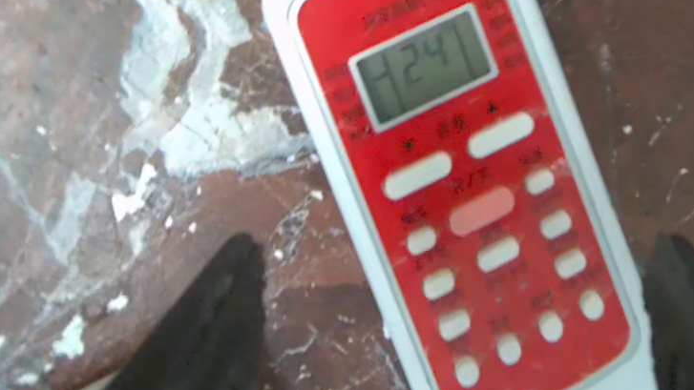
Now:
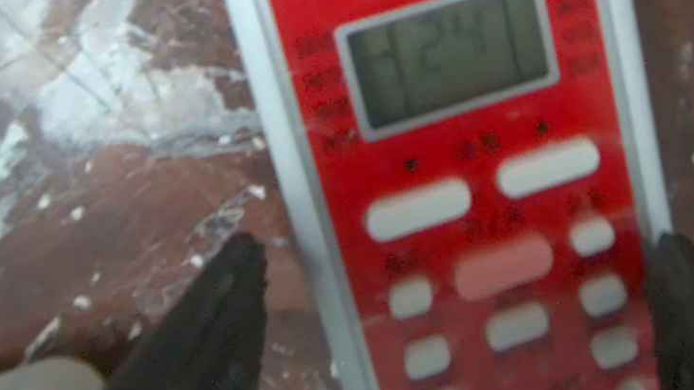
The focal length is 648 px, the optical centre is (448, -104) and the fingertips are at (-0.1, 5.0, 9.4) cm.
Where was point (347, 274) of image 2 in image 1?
[378, 228]
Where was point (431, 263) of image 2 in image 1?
[432, 213]
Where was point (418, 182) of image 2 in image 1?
[415, 156]
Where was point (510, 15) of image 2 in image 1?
[460, 36]
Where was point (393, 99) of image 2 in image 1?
[391, 102]
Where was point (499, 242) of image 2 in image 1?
[476, 193]
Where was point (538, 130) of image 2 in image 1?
[490, 110]
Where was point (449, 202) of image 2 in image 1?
[437, 168]
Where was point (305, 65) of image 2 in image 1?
[332, 86]
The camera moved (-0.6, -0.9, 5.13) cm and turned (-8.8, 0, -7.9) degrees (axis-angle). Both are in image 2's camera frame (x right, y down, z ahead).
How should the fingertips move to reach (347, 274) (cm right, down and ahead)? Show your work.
Same point in image 1: (378, 228)
Lens distortion: small
Corrected for the turn = (378, 228) rotated by (8.8, 0, 7.9) degrees = (347, 99)
Disparity in y = 99 - 274 = -175 px
Pixels from centre = 99 - (-104) = 203 px
Depth = (focal length * move down - pixels from centre * move ahead) / disparity = (648 * (-0.9) - 203 * 5.13) / (-175) = (-583.2 - 1041.39) / (-175) = -1624.59 / (-175) = 9.3 cm
Right of the camera ≈ -1.4 cm
Down from the camera ≈ 5.1 cm
Offset = (right, down, depth) - fingertips = (-1.4, 5.1, 9.3) - (-0.1, 5.0, 9.4) = (-1.3, 0.1, -0.1) cm
Would closing now pinch that exact spot? yes
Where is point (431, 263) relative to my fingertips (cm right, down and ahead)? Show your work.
Same point in image 1: (432, 213)
Lens distortion: small
Corrected for the turn = (432, 213) rotated by (8.8, 0, 7.9) degrees = (399, 93)
Disparity in y = 93 - 263 = -170 px
Pixels from centre = 93 - (-104) = 197 px
Depth = (focal length * move down - pixels from centre * move ahead) / disparity = (648 * (-0.9) - 197 * 5.13) / (-170) = (-583.2 - 1010.61) / (-170) = -1593.81 / (-170) = 9.4 cm
Right of the camera ≈ -0.2 cm
Down from the camera ≈ 5.0 cm
Offset = (right, down, depth) - fingertips = (-0.2, 5.0, 9.4) - (-0.1, 5.0, 9.4) = (-0.1, 0.0, 0.0) cm
Would closing now pinch that exact spot? yes
